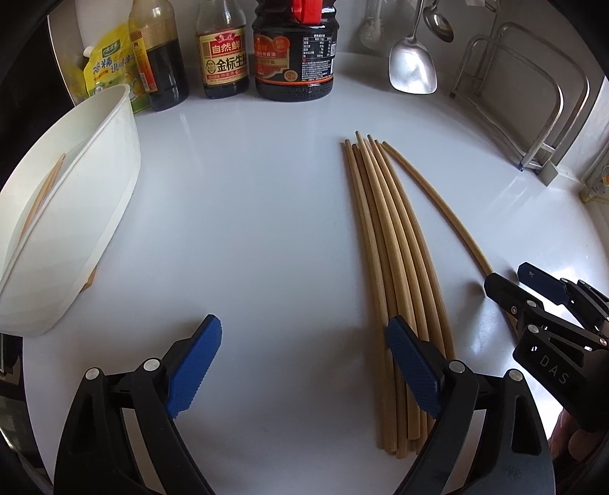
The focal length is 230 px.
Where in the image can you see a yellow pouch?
(110, 69)

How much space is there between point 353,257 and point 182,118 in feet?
0.857

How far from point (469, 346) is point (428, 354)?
0.076 metres

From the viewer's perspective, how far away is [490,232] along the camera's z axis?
162 millimetres

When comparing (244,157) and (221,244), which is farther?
(244,157)

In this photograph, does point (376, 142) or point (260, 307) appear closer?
point (260, 307)

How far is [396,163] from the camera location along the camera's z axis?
0.191m

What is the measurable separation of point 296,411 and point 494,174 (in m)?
0.316

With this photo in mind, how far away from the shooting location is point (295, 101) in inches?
9.29

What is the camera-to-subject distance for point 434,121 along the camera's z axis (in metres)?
0.247

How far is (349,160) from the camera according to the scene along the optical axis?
0.604 ft

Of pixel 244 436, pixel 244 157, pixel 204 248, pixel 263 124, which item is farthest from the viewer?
pixel 263 124

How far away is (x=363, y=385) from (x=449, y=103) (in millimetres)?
451

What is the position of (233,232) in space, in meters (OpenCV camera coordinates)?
(-0.047, -0.014, 0.149)

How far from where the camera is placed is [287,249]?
0.474 feet

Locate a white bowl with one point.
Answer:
[88,213]

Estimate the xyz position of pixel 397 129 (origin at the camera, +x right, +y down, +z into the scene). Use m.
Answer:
(0.104, -0.141, 0.222)

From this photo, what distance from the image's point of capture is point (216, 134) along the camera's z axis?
0.203m

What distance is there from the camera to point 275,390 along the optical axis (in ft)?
0.348
